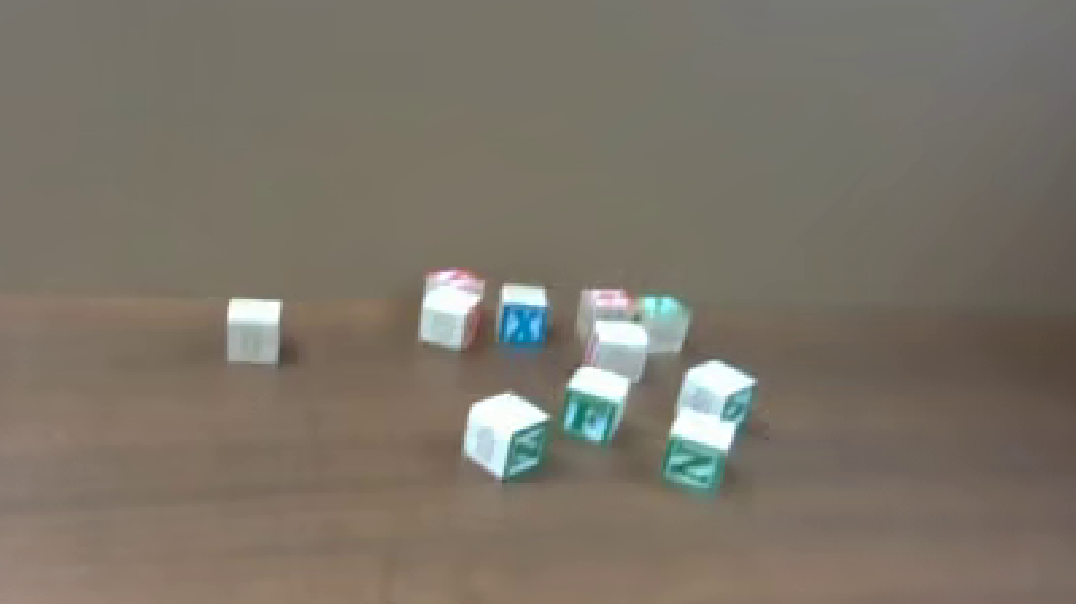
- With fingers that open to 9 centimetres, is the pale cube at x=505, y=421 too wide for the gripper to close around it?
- no
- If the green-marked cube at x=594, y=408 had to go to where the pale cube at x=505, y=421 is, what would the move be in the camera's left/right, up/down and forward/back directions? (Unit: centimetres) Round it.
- left 5 centimetres, down 1 centimetre, back 4 centimetres
